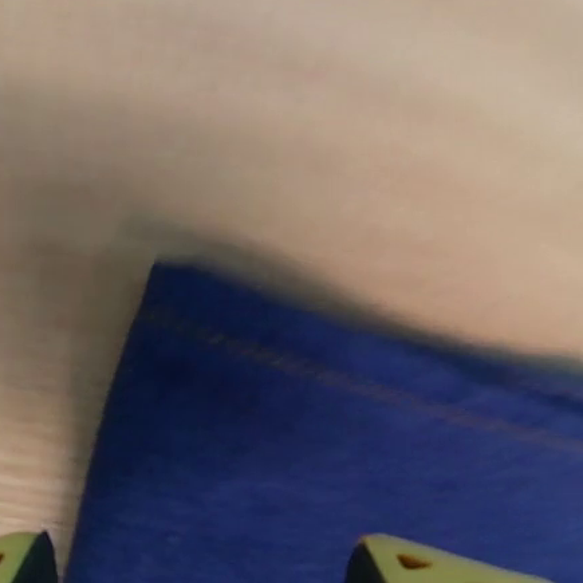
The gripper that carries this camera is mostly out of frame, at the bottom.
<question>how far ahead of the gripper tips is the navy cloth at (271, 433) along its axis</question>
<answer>7.4 centimetres.</answer>
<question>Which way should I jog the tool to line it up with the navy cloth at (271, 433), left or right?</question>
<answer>Should be right.</answer>
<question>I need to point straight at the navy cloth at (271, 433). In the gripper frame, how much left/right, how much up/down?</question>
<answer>Move 1.8 centimetres to the right and 3.4 centimetres down.</answer>
